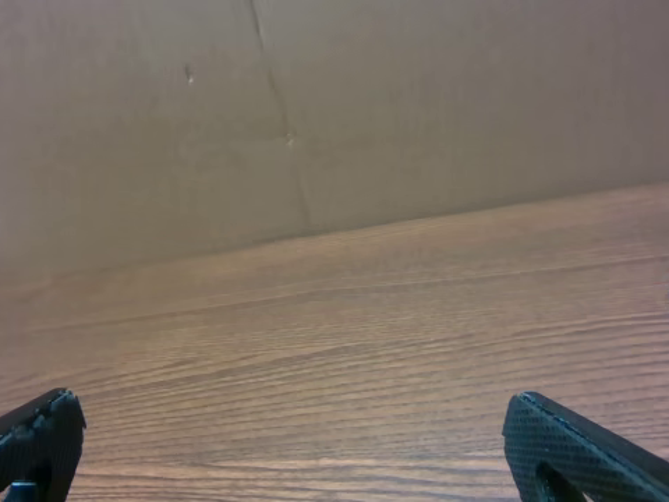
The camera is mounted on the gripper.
Query: Give the depth of the spot at pixel (x=282, y=101) relative to the camera.
Result: Around 56.2 centimeters
Query: Of the two, the spot at pixel (x=96, y=251) and the spot at pixel (x=554, y=272), which one is farther back?
Result: The spot at pixel (x=96, y=251)
Query: Depth of the spot at pixel (x=126, y=142) from the viewer?
Result: Around 59.4 centimeters
Query: The spot at pixel (x=131, y=236) farther than the spot at pixel (x=367, y=36) by?
Result: Around 14.2 centimeters
